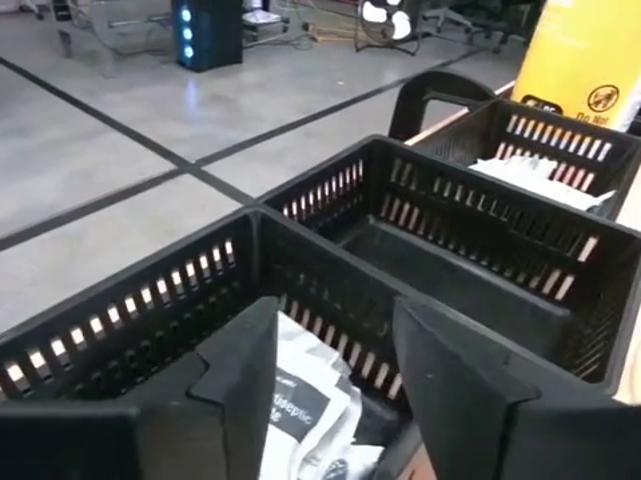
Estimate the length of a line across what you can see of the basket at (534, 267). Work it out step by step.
Physical size ~ 15.6 cm
Edges: (335, 156), (633, 318)
Size in the image = sqrt((633 - 335)**2 + (318 - 156)**2) = 339 px
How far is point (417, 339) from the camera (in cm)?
9.0
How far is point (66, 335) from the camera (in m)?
0.146
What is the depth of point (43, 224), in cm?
163.9
